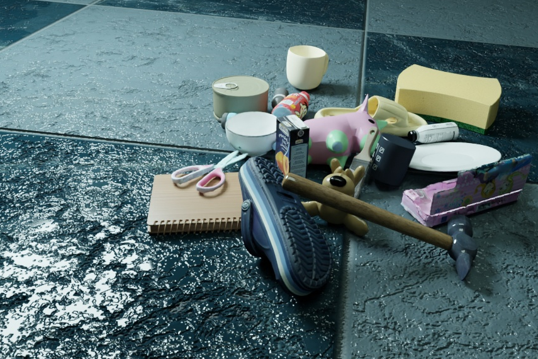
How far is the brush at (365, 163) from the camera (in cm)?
107.5
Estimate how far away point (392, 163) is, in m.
1.075
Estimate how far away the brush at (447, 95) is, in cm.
143.2
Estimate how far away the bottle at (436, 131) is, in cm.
127.6
